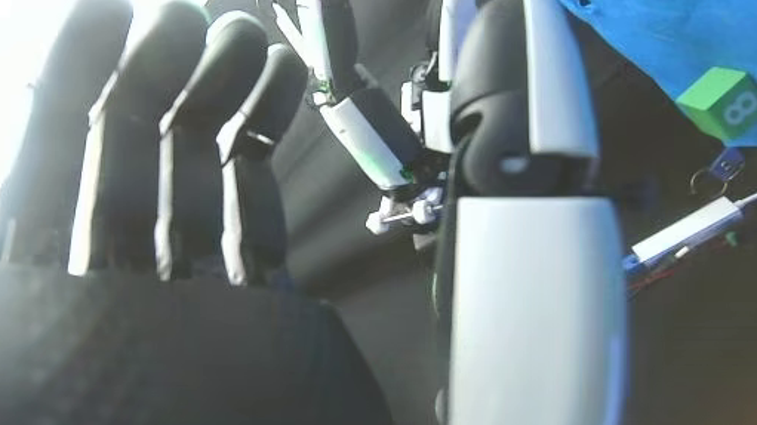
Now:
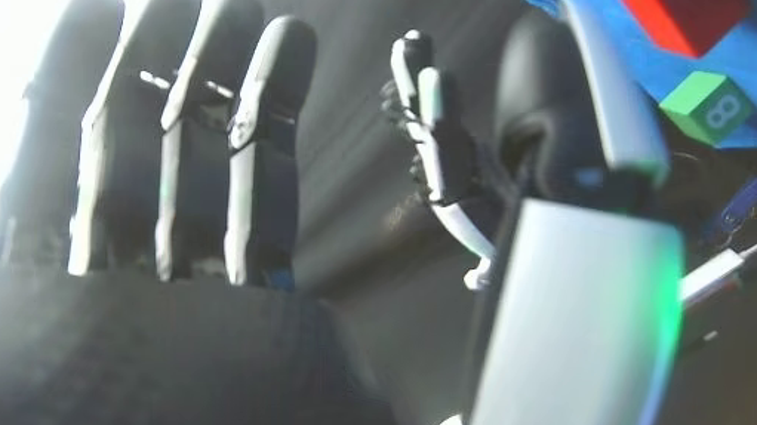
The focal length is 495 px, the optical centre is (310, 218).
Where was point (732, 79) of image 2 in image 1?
[752, 76]
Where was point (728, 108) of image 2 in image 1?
[746, 105]
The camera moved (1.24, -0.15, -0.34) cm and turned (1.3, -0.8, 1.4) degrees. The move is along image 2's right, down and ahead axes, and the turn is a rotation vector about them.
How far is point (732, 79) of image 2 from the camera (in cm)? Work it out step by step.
Same point in image 1: (752, 76)
Lens distortion: too large to triangulate
Depth ≈ 27.4 cm
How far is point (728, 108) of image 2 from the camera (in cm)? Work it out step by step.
Same point in image 1: (746, 105)
Lens distortion: too large to triangulate
Depth ≈ 28.1 cm
